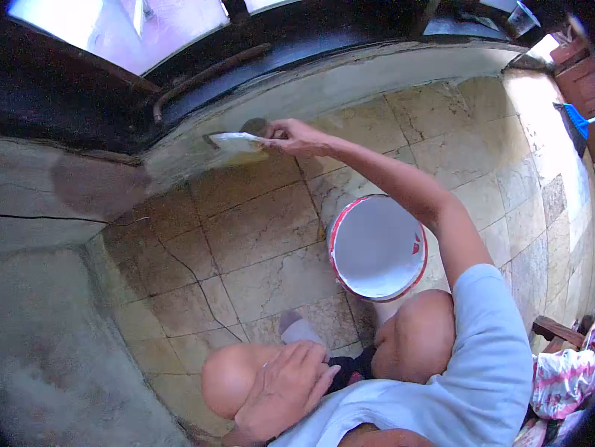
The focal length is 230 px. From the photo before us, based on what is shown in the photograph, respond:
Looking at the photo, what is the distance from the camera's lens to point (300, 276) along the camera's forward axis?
56.7 cm

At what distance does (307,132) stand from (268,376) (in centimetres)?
35.1

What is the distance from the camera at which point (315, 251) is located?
1.852 feet

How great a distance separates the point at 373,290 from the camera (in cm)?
38.5

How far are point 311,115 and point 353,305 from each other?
48.4 centimetres

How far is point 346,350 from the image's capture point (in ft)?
1.824

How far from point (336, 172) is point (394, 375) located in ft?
1.505

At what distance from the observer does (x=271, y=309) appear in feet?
1.879

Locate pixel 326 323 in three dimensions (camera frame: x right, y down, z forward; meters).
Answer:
(0.080, 0.262, 0.560)

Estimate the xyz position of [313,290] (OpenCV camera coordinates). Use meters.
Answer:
(0.042, 0.171, 0.566)

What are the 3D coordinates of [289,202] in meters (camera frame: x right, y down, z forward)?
(-0.020, -0.052, 0.558)

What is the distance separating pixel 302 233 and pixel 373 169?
0.281m

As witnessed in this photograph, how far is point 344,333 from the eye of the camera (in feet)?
1.824

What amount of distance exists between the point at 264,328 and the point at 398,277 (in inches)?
14.68

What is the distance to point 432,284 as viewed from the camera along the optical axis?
0.372 m

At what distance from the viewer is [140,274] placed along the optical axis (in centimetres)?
57.8

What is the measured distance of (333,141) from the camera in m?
0.338
